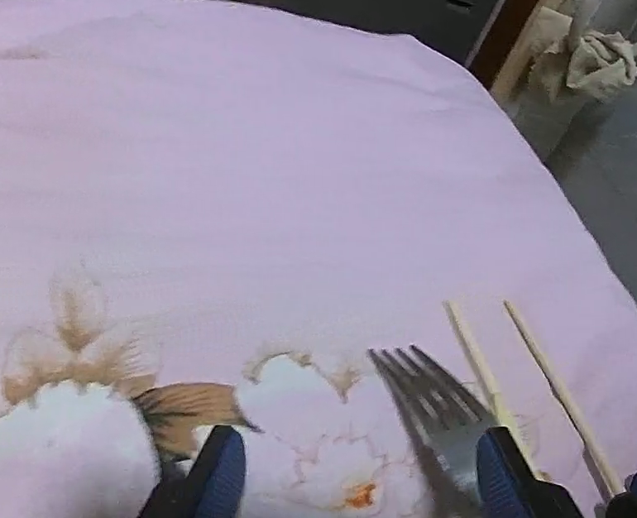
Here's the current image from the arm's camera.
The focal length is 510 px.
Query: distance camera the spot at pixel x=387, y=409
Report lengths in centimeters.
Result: 15.3
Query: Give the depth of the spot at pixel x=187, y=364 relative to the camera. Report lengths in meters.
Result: 0.142
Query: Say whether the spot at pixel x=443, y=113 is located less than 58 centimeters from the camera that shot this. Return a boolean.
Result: True
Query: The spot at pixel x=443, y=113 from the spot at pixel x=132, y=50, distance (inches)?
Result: 7.3
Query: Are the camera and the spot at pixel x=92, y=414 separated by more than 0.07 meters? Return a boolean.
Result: True
